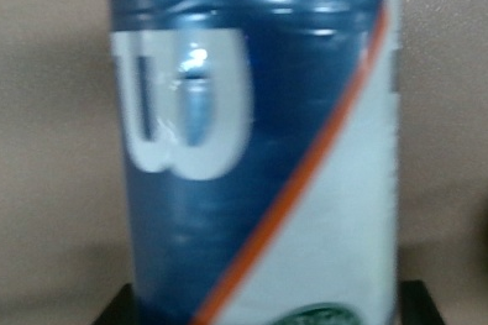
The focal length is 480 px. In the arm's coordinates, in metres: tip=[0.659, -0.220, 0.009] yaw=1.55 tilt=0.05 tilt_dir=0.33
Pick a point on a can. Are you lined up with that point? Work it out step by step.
Can: at (261, 167)
Where the gripper would land: (276, 277)
Gap right in the picture: about 0.002 m
Gap up in the picture: about 0.062 m
Picture right, in the arm's axes = (cos(yaw), sin(yaw)) = (cos(1.55), sin(1.55)) = (0.021, 1.000)
Picture up, in the arm's axes = (-sin(yaw), cos(yaw)) = (-1.000, 0.021)
Move = gap right * picture right + gap up * picture up = 0.002 * (0.021, 1.000) + 0.062 * (-1.000, 0.021) = (-0.062, 0.003) m
Goal = tip + move = (0.659, -0.220) + (-0.062, 0.003) = (0.597, -0.217) m
Distance to move = sqrt((-0.062)^2 + 0.003^2) = 0.062 m
Lined up (within 0.02 m)? 0.062 >= 0.02, so no
